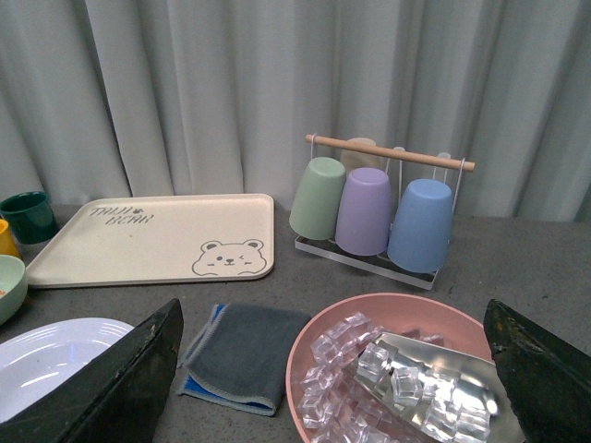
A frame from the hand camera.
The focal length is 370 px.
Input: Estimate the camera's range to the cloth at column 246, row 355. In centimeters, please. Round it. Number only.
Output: 42
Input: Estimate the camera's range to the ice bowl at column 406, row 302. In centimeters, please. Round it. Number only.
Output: 38
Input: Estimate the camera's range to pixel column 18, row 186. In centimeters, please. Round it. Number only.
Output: 74
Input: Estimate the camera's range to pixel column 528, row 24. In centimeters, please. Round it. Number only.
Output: 58
